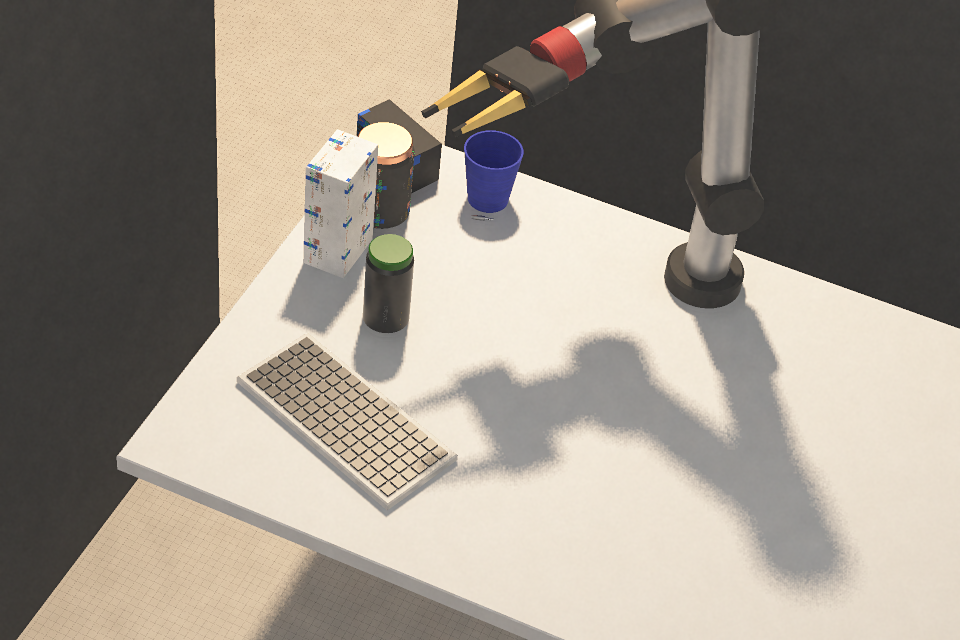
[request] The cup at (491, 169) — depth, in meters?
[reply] Roughly 2.84 m.
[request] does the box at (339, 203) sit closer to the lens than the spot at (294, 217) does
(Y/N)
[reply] Y.
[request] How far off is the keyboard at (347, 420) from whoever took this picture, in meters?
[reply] 2.59 m from the camera.
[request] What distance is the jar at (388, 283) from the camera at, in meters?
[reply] I'd say 2.65 m.
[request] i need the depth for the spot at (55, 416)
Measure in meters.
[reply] About 3.03 m.
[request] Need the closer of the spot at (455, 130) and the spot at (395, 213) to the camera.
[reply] The spot at (455, 130), I think.
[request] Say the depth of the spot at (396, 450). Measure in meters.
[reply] That's 2.56 m.
